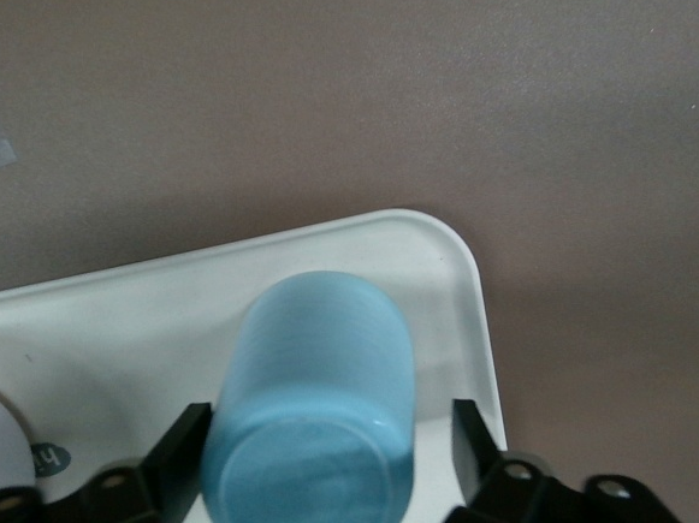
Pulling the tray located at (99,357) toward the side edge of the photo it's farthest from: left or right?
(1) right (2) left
1
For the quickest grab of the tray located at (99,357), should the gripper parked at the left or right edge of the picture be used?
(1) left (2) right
1
